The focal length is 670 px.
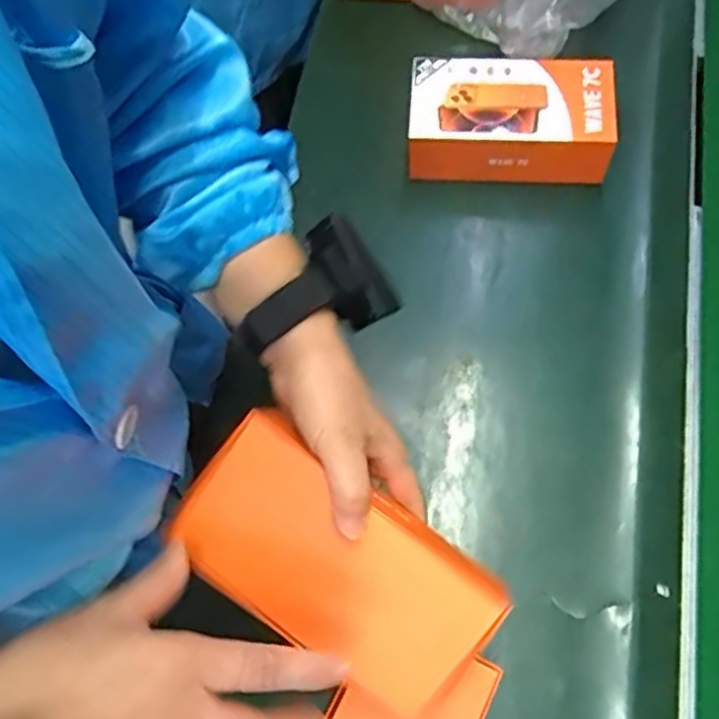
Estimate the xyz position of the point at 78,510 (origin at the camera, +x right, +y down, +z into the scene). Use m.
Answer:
(-0.126, 0.068, 0.304)

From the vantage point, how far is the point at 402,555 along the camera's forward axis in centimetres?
35.6

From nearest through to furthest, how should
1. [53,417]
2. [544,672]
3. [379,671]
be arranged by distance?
1. [53,417]
2. [379,671]
3. [544,672]

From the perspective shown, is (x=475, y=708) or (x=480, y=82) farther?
(x=480, y=82)

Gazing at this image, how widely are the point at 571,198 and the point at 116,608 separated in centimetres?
53.6

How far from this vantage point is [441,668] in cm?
34.2

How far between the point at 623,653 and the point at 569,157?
0.419m

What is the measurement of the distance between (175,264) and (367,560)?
0.191m

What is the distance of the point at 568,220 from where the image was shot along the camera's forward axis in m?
0.639

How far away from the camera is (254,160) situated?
1.242 ft

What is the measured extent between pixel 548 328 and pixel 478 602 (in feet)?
1.046

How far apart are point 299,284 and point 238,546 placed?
0.151 m

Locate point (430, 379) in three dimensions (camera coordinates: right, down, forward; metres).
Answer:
(0.063, 0.018, 0.581)

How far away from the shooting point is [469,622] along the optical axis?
0.340 metres

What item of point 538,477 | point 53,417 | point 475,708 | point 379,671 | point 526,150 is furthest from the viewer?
point 526,150

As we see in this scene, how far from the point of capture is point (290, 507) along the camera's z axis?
0.373m

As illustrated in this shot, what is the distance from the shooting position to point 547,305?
0.609 meters

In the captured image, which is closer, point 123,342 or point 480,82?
point 123,342

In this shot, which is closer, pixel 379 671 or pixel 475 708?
pixel 379 671

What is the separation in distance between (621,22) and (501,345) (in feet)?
1.434

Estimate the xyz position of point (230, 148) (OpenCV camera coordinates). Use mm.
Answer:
(-67, -110, 370)

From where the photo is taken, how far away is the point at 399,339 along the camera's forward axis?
2.036 feet

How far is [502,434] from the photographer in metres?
0.572
